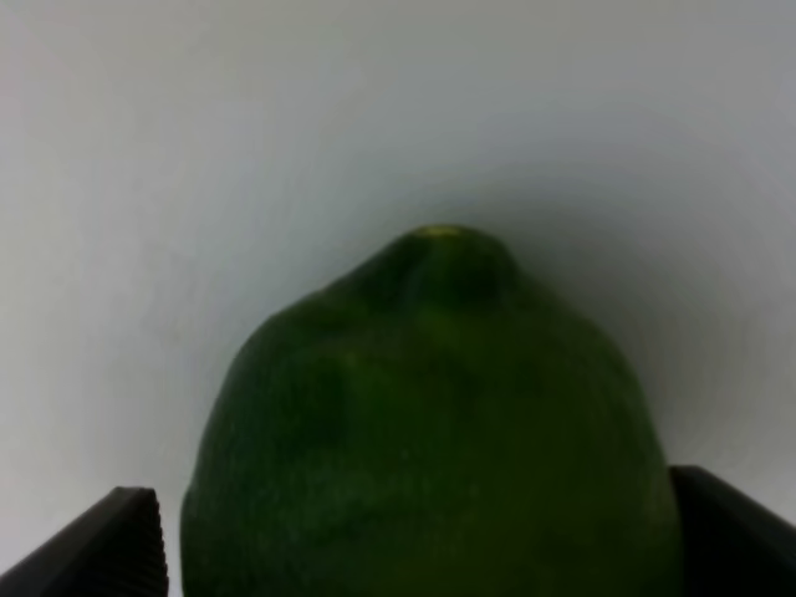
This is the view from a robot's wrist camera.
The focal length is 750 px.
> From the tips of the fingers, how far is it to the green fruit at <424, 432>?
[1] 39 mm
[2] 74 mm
[1]
